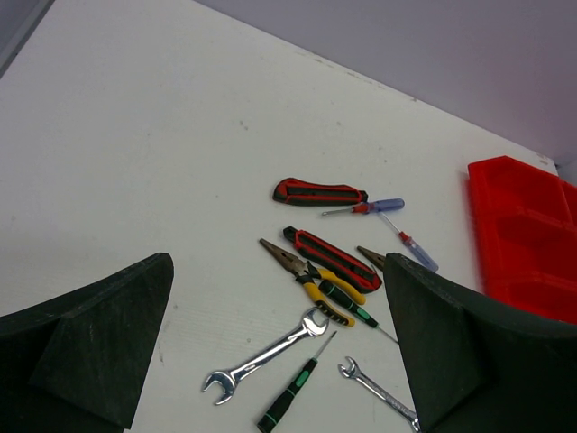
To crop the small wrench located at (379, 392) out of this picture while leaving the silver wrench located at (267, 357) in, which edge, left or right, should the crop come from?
right

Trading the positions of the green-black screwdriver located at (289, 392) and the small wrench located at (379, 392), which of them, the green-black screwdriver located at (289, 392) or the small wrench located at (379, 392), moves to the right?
the green-black screwdriver

